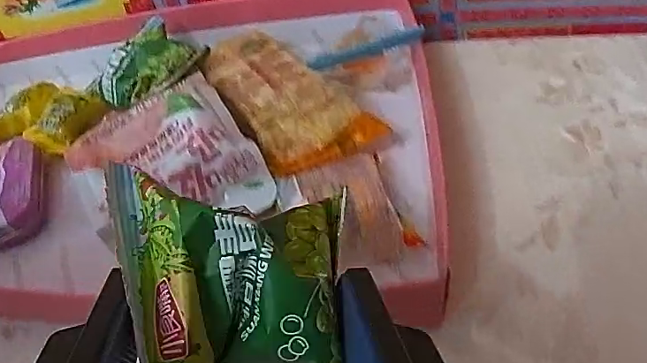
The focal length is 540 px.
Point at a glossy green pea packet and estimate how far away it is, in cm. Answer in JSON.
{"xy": [230, 292], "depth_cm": 10.8}
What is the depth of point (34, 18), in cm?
30.7
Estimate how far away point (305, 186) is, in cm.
19.2
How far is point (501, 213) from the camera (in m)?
0.187
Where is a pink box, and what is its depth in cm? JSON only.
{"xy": [53, 276], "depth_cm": 21.5}
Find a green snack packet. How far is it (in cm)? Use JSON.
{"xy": [151, 62], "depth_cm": 25.9}
